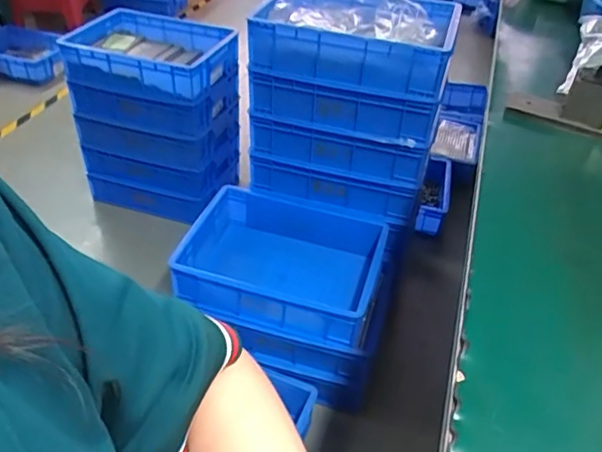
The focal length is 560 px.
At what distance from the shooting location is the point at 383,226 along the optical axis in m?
1.282

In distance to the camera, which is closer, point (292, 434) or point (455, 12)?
point (292, 434)

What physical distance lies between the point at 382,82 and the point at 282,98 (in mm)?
215

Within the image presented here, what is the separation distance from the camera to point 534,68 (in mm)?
912

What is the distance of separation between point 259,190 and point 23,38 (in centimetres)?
172.2

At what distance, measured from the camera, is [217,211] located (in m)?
1.278

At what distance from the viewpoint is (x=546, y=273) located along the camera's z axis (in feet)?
1.800

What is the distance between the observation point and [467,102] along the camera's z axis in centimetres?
229.4

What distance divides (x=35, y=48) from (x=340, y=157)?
5.861 feet

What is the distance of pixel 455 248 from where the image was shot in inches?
64.04

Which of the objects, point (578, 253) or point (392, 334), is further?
point (392, 334)

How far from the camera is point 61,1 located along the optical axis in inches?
99.90

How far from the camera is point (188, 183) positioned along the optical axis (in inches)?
63.01

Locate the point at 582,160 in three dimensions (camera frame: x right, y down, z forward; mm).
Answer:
(371, -87, 732)

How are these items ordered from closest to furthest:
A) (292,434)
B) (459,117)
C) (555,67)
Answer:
(292,434), (555,67), (459,117)

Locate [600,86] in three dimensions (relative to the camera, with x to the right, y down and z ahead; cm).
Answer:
(38.2, -17.8, 70.8)

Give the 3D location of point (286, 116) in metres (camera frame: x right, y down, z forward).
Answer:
(-0.031, -0.237, 1.203)

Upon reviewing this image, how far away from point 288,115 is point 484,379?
860 mm

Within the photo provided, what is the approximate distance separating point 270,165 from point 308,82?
0.234 m

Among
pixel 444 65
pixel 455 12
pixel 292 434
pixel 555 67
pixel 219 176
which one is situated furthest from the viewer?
pixel 219 176

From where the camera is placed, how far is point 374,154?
119.2 centimetres

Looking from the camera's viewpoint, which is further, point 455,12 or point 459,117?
point 459,117

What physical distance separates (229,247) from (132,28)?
2.517ft
